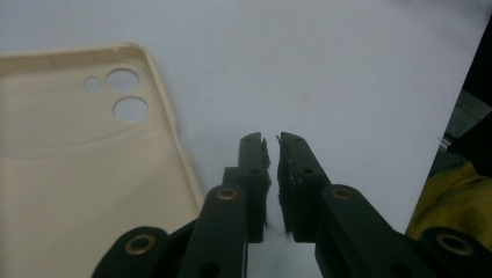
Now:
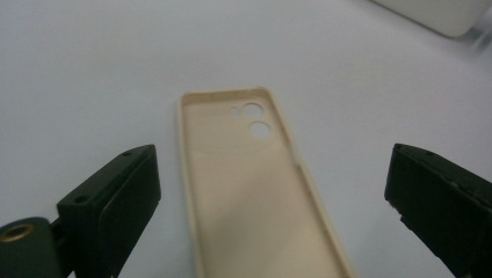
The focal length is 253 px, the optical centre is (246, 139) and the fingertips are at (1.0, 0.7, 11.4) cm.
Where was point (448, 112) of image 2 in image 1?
[378, 68]
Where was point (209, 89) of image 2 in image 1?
[49, 50]
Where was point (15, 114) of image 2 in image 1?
out of view
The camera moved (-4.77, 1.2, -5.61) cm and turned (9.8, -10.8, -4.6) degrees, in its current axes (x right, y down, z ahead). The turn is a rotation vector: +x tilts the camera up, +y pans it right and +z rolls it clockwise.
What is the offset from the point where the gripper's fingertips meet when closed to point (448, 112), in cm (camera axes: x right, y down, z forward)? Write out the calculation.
Same point in image 1: (378, 68)
Lens distortion: small
Corrected for the turn = (378, 68) rotated by (-9.8, 10.8, 4.6) degrees = (445, 121)
Disparity in y = 121 - 112 = 9 px, too small to triangulate
Depth ≈ 25.4 cm
Right of the camera ≈ 20.5 cm
Down from the camera ≈ -2.7 cm
From the fingertips = (right, down, depth) - fingertips = (20.5, -2.7, 25.4) - (1.0, 0.7, 11.4) = (19.5, -3.4, 14.0) cm
Between the fingers? no
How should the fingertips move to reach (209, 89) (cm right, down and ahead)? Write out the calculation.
Same point in image 1: (49, 50)
Lens distortion: small
Corrected for the turn = (49, 50) rotated by (-9.8, 10.8, 4.6) degrees = (128, 92)
Disparity in x = 128 - 209 = -81 px
Pixels from centre = 128 - 246 = -118 px
Depth = (focal length · move right - pixels from centre · move ahead) / disparity = (253 · (-4.77) - (-118) · (-5.61)) / (-81) = (-1206.81 - 661.98) / (-81) = -1868.79 / (-81) = 23.1 cm
Right of the camera = (x - centre x) · depth / focal length = (209 - 246) · 23.1 / 253 = -3.4 cm
Down from the camera = (y - centre y) · depth / focal length = (89 - 139) · 23.1 / 253 = -4.6 cm
From the fingertips = (right, down, depth) - fingertips = (-3.4, -4.6, 23.1) - (1.0, 0.7, 11.4) = (-4.4, -5.3, 11.7) cm
Between the fingers? no
